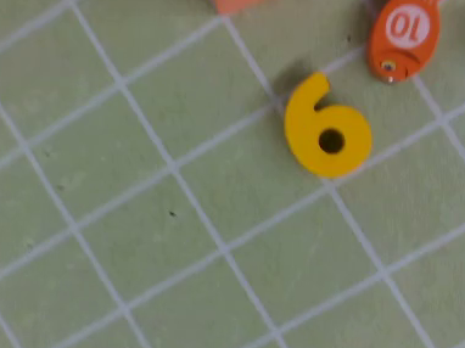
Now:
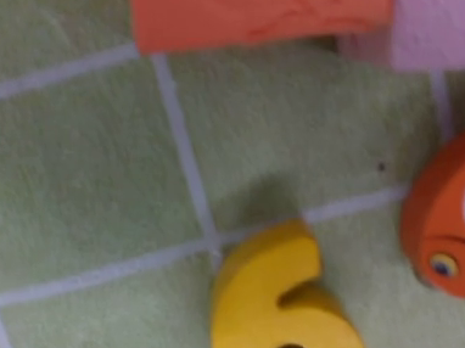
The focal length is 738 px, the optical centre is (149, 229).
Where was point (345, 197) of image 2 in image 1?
[335, 58]
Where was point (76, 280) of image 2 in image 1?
[215, 142]
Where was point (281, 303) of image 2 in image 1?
[317, 108]
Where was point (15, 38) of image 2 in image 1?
[159, 33]
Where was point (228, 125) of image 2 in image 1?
[268, 42]
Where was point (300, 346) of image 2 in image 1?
[331, 127]
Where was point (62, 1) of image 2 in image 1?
[177, 10]
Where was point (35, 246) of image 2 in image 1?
[191, 130]
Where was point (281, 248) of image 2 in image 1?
[307, 82]
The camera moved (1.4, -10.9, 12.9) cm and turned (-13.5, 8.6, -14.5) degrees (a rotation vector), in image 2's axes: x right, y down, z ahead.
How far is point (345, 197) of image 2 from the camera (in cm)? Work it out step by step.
Match in image 1: (335, 58)
Lens distortion: small
With the camera's turn undone = (335, 58) rotated by (13.5, -8.6, 14.5) degrees = (292, -86)
Shift in y = -86 - 197 = -283 px
Pixels from centre = -86 - 229 = -315 px
Depth = (focal length * move down - pixels from centre * move ahead) / shift = (738 * (-10.9) - (-315) * 12.9) / (-283) = (-8044.2 - (-4063.5)) / (-283) = -3980.7 / (-283) = 14.1 cm
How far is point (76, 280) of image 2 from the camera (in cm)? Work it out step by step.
Match in image 1: (215, 142)
Lens distortion: small
With the camera's turn undone = (215, 142) rotated by (13.5, -8.6, 14.5) degrees = (149, -34)
Shift in y = -34 - 280 = -314 px
Pixels from centre = -34 - 229 = -263 px
Depth = (focal length * move down - pixels from centre * move ahead) / shift = (738 * (-10.9) - (-263) * 12.9) / (-314) = (-8044.2 - (-3392.7)) / (-314) = -4651.5 / (-314) = 14.8 cm
